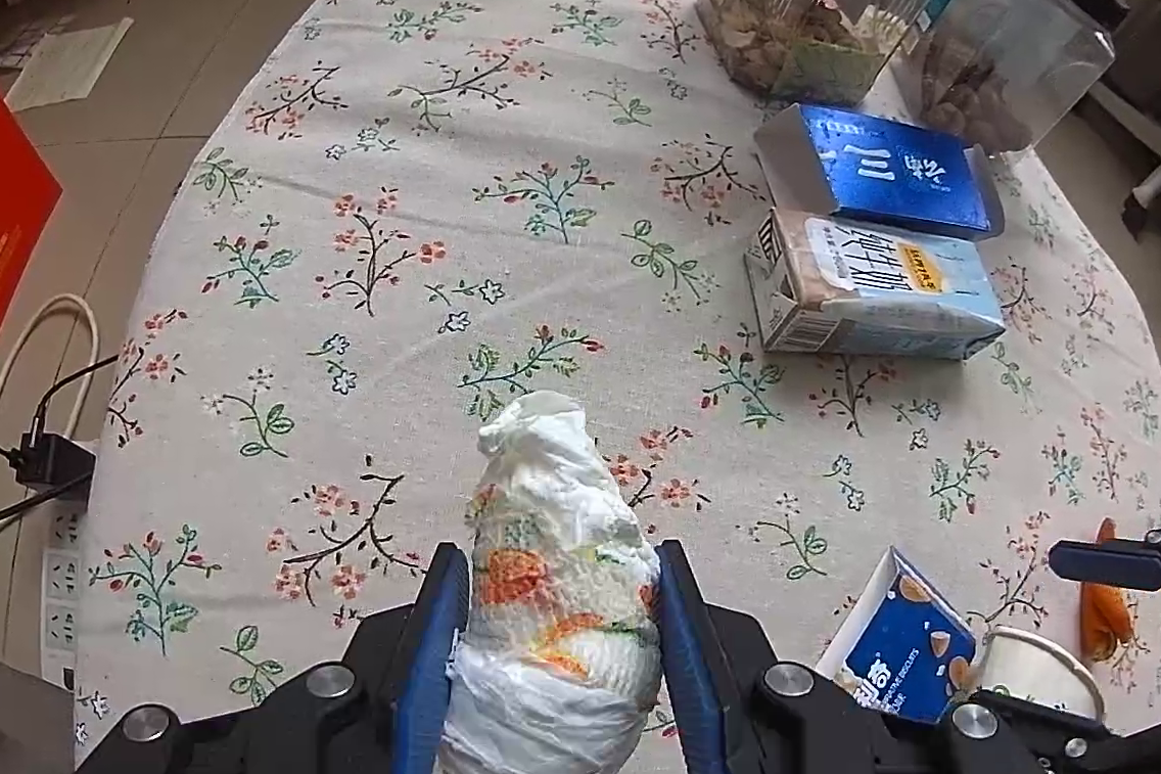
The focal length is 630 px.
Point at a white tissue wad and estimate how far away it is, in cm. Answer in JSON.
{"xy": [556, 661], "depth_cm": 8.4}
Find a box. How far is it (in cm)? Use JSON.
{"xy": [834, 286], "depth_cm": 22.0}
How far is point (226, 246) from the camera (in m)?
0.230
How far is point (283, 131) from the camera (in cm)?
25.7
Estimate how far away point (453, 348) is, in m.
0.228
